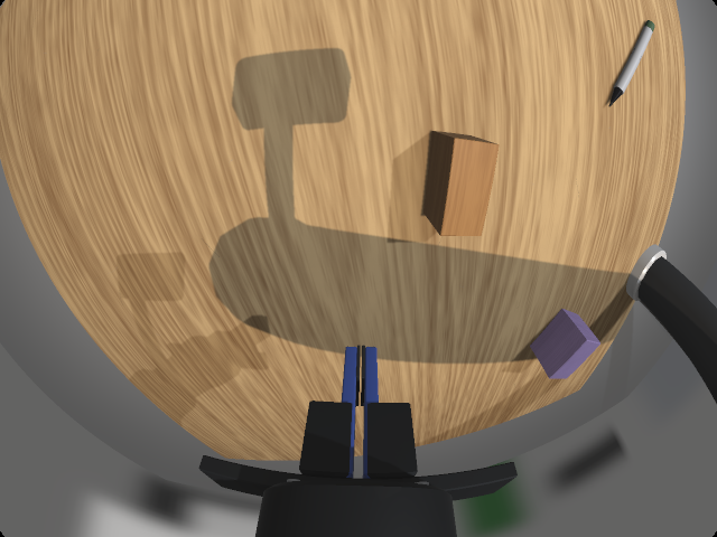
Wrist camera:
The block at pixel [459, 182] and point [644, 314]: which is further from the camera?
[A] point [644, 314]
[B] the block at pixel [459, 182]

[A]

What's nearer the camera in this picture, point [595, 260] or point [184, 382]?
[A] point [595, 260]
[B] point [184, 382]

[A]

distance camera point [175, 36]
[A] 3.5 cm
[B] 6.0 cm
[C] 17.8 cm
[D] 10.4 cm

[D]

